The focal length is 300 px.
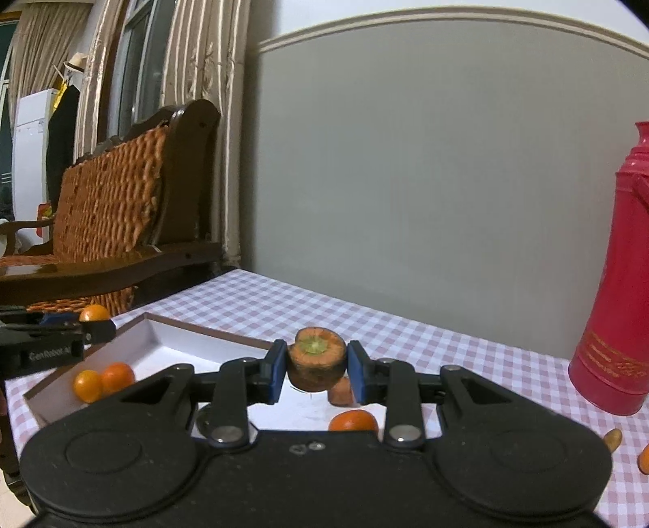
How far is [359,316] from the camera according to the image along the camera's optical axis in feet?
1.60

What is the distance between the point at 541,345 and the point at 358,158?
46.3cm

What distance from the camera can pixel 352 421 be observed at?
0.22m

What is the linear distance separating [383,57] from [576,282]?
50.4cm

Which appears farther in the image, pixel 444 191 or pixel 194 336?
pixel 444 191

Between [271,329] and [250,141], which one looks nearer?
[271,329]

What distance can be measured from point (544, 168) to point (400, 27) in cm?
35.0

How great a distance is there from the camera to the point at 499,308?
0.43m

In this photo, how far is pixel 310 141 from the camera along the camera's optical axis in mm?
562

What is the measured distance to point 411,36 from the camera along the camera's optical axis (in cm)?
39.1

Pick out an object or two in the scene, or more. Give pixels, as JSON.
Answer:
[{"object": "red thermos", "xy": [616, 308]}]

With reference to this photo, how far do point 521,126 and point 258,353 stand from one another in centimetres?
48.9

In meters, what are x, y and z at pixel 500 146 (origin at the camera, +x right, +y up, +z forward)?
(0.277, 0.199, 0.373)

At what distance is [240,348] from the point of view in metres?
0.32

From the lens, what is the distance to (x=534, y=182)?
35.6 centimetres

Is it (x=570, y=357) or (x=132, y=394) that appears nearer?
(x=132, y=394)

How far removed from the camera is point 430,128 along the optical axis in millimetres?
429

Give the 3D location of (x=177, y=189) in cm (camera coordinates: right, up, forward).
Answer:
(-30.8, 18.6, 58.8)
